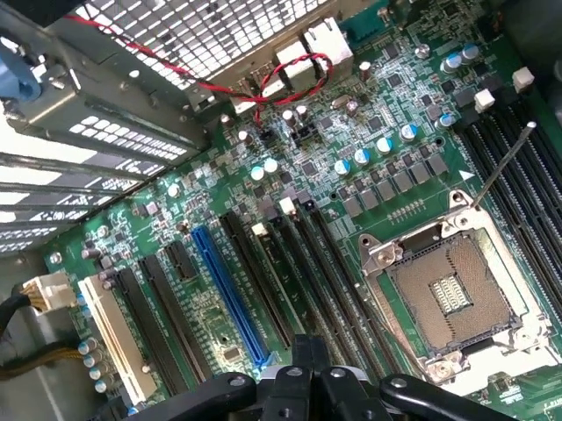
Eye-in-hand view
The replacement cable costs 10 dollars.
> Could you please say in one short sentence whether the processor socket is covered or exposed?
The processor socket is exposed.
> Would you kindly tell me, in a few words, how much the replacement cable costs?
10 dollars
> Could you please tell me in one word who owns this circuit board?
Unknown
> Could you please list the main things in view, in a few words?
Circuit board, slots, wires, metal case, black gripper
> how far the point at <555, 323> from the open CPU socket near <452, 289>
55 mm
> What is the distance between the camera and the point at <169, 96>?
179 mm
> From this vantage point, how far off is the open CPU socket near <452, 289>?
196 mm
